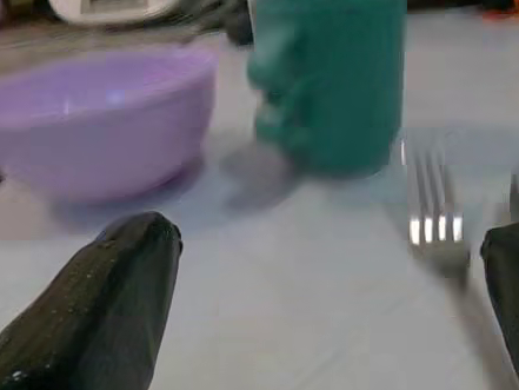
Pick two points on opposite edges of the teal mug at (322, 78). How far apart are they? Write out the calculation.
Physical span: about 7.6 cm
Edge pixels: (248, 78), (403, 78)
Span in the image = 403 - 248 = 155 px
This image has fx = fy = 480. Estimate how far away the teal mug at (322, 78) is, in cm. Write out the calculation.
Distance from the camera = focal length * physical span / span in the image = 480 * 7.6 / 155 = 23.5 cm
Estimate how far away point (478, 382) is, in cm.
13.9
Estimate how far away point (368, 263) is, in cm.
19.1
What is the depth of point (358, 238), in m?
0.21
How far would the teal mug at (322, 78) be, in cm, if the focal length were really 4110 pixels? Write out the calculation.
Distance from the camera = focal length * physical span / span in the image = 4110 * 7.6 / 155 = 201.5 cm
